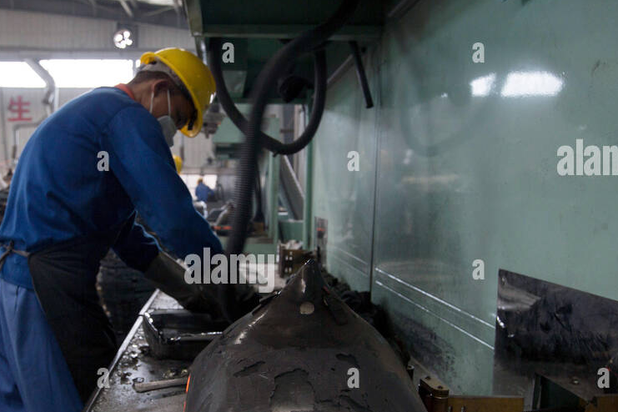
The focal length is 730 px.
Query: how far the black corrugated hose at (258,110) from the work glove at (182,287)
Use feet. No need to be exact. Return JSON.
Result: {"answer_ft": 2}
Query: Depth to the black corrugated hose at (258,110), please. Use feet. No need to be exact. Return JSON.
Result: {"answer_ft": 7}
